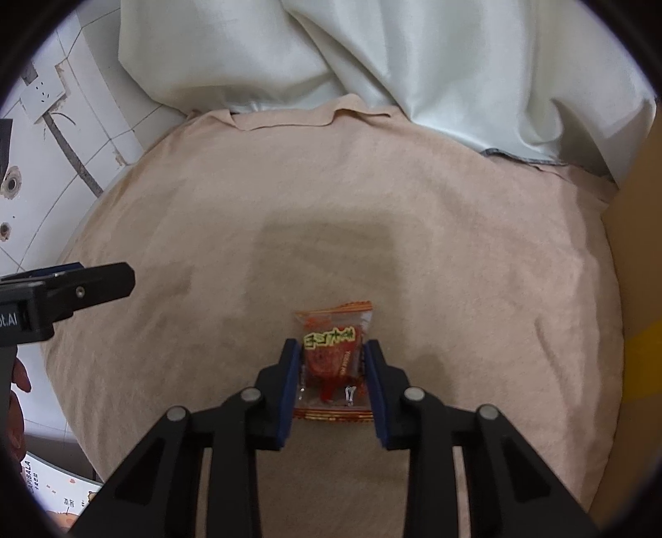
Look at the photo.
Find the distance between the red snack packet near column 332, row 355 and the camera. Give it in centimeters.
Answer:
I'd estimate 11.2 centimeters.
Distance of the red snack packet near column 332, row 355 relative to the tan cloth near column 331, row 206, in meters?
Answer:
I get 0.109 meters.
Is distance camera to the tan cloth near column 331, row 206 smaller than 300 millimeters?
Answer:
Yes.
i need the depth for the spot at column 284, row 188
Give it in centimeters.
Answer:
About 19.6 centimeters.
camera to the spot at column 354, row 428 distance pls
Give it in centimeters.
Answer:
Somewhere near 10.7 centimeters.
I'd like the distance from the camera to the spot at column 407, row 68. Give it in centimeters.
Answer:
That's 17.7 centimeters.
